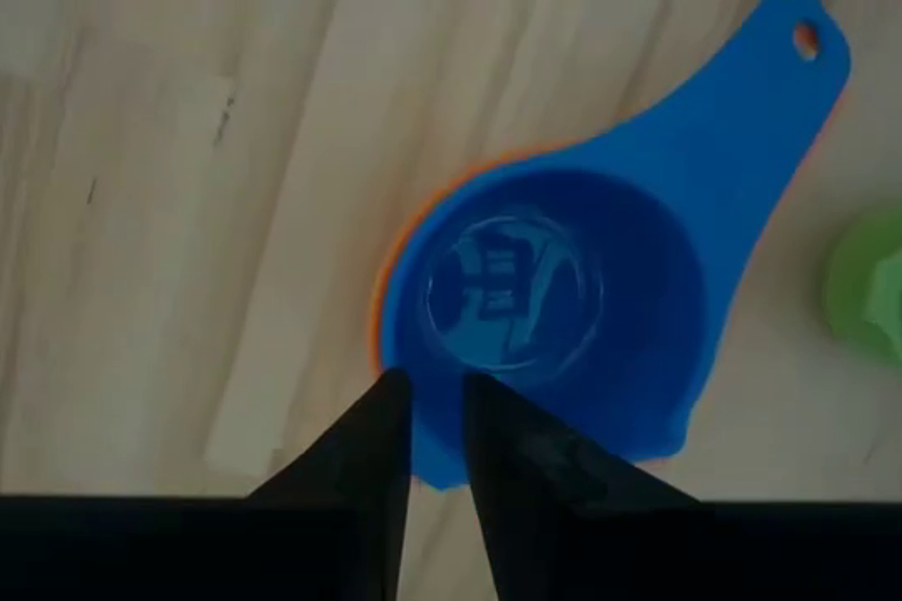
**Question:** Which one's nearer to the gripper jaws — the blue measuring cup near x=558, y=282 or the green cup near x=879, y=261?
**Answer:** The blue measuring cup, it's closer.

